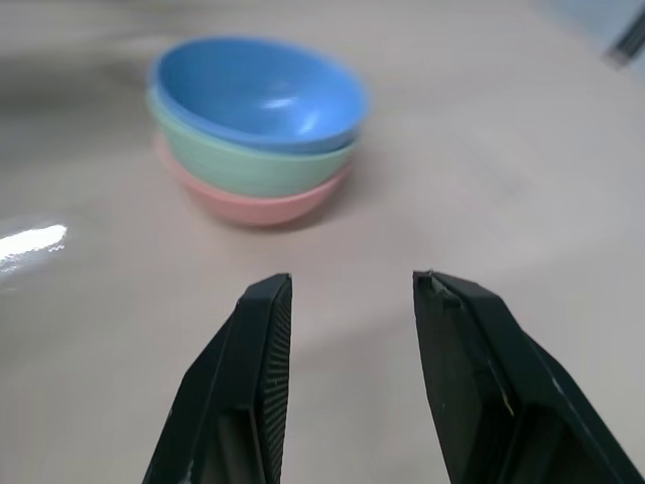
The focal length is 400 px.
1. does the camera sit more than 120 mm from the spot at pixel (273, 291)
no
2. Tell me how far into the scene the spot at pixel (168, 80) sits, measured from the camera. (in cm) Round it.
24
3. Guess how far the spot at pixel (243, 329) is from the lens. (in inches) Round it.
3
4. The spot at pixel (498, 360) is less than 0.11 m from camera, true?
yes
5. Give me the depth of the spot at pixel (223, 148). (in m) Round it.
0.21
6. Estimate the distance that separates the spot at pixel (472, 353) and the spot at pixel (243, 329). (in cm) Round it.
4
